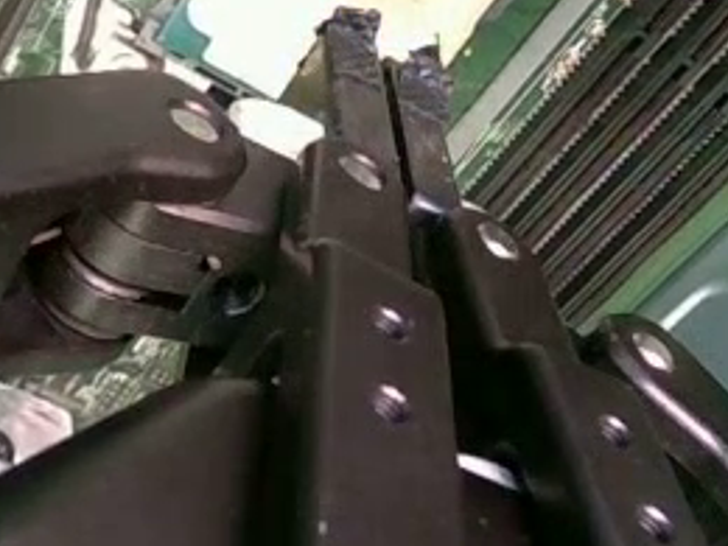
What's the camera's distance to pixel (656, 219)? 0.218m.
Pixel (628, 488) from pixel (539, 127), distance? 0.122m.
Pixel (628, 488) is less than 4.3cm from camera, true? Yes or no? No.
